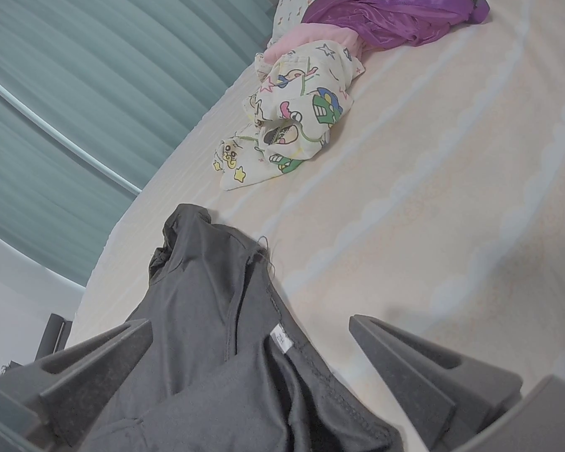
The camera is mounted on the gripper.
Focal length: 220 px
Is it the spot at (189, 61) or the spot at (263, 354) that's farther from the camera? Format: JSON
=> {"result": "spot at (189, 61)"}
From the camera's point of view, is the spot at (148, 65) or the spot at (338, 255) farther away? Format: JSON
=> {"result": "spot at (148, 65)"}
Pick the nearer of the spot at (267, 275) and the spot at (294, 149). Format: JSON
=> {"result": "spot at (267, 275)"}
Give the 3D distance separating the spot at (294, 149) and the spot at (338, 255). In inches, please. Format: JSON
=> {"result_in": 5.2}
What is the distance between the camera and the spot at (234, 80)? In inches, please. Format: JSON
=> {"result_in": 50.4}
